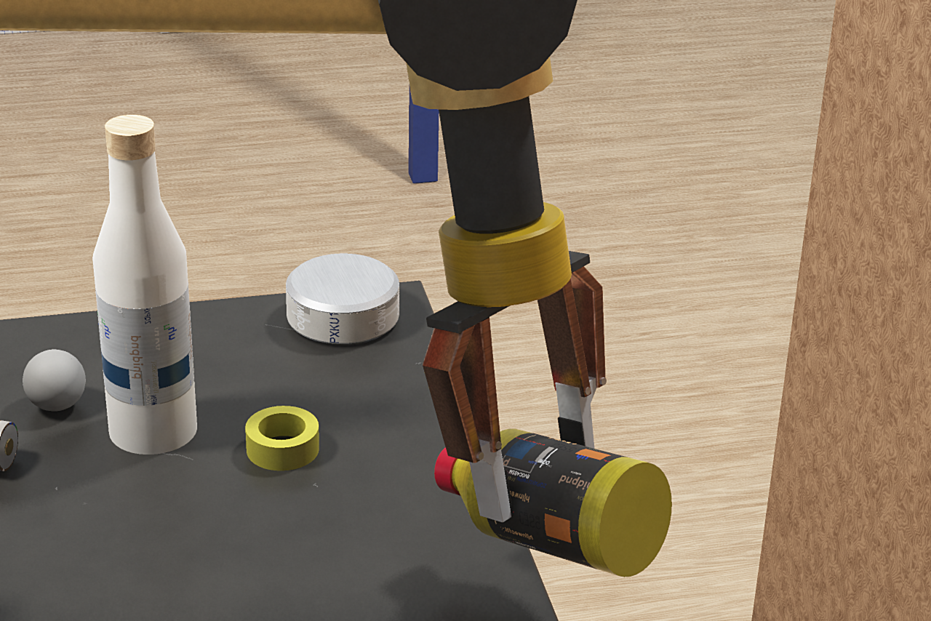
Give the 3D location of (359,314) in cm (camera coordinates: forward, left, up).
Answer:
(135.0, 7.8, -0.3)

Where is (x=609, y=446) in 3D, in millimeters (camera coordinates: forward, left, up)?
(2596, -204, -191)

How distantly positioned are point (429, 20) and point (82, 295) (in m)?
2.08

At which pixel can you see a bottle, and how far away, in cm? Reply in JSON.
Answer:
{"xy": [142, 302], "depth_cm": 118.1}

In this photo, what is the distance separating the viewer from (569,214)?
3.18m

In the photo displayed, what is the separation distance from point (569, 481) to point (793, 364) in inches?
23.17

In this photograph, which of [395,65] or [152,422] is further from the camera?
[395,65]

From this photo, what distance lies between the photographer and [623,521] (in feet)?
3.37

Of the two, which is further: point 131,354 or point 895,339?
point 895,339

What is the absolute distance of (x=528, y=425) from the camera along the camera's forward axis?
8.643 ft

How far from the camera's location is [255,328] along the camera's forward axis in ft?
4.54

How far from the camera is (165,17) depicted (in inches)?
35.66

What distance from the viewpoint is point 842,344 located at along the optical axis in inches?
57.81

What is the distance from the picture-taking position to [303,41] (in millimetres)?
3801

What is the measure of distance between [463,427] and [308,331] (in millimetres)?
374

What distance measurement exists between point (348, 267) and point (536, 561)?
1.06m

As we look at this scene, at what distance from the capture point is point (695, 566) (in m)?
2.37

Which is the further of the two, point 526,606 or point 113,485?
point 113,485
